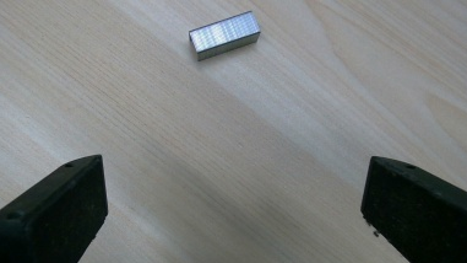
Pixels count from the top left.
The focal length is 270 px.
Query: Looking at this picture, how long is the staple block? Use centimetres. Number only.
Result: 3
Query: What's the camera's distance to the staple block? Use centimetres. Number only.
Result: 13
